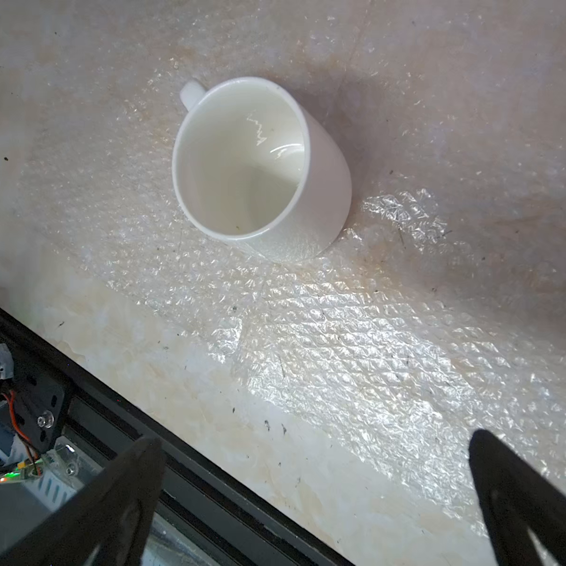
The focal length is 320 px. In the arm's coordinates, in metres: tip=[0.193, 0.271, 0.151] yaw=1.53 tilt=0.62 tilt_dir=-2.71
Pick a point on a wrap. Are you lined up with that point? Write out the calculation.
Wrap: at (412, 353)
Where the gripper would land if lowered straight down: (377, 366)
Gap right in the picture: about 0.025 m
Gap up in the picture: about 0.010 m
Picture right, in the arm's axes = (cos(yaw), sin(yaw)) = (cos(1.53), sin(1.53)) = (0.041, 0.999)
Picture up, in the arm's axes = (-sin(yaw), cos(yaw)) = (-0.999, 0.041)
Move = gap right * picture right + gap up * picture up = 0.025 * (0.041, 0.999) + 0.010 * (-0.999, 0.041) = (-0.009, 0.025) m
Target = tip + move = (0.193, 0.271) + (-0.009, 0.025) = (0.184, 0.296) m
Distance to move = sqrt((-0.009)^2 + 0.025^2) = 0.027 m
Lined up (within 0.02 m)? 0.027 >= 0.02, so no
